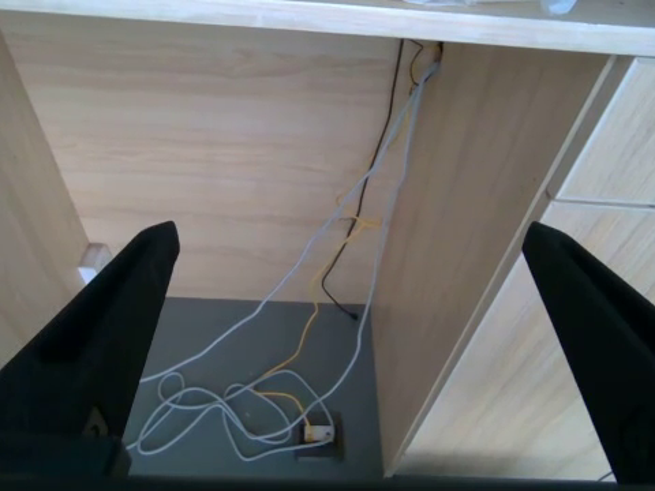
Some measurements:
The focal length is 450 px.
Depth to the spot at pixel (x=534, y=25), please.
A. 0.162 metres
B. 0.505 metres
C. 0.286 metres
C
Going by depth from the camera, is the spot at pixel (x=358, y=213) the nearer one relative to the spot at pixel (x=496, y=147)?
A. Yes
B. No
B
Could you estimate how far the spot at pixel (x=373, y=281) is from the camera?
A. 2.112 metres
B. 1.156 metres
B
